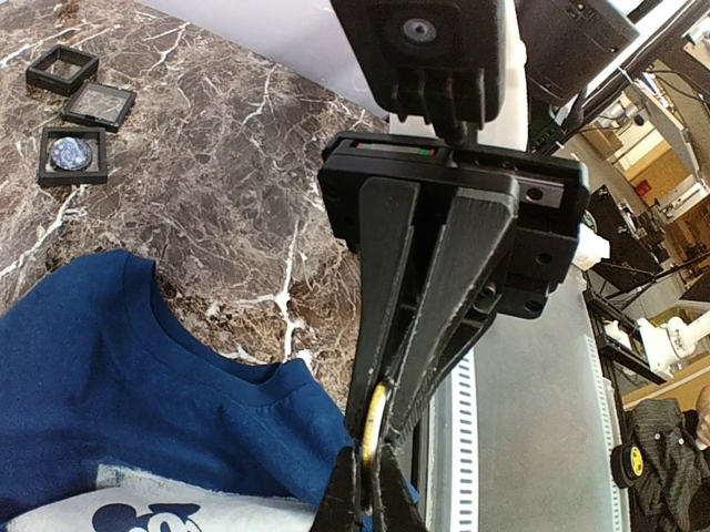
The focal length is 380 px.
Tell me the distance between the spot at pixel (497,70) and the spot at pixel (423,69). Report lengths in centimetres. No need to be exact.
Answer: Approx. 2 centimetres.
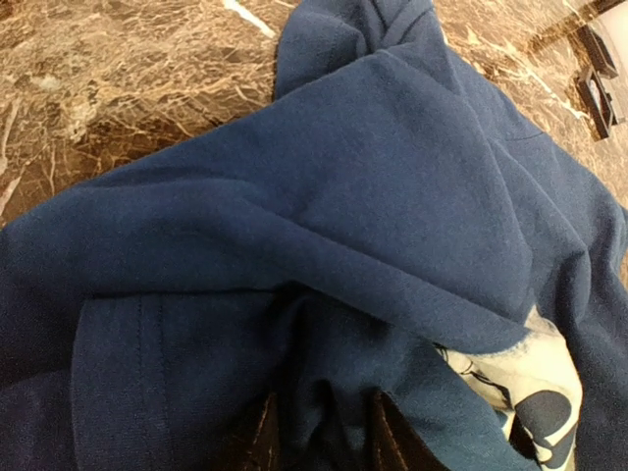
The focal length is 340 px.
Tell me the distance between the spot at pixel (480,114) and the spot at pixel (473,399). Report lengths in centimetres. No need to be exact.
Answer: Approx. 13 centimetres.
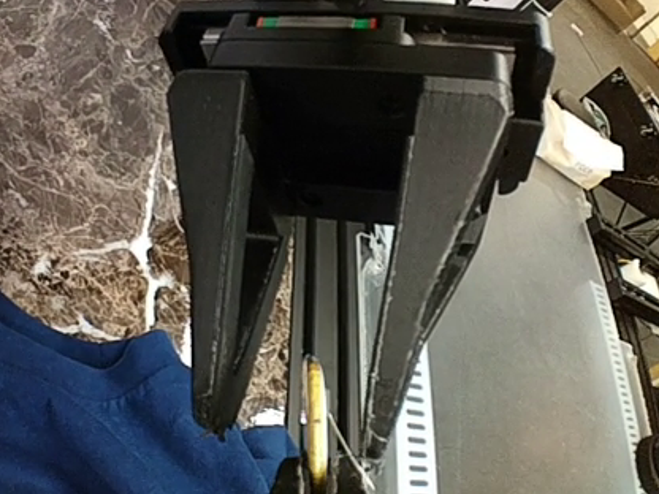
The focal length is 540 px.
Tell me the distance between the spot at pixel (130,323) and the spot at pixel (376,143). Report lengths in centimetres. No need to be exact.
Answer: Approx. 22 centimetres.
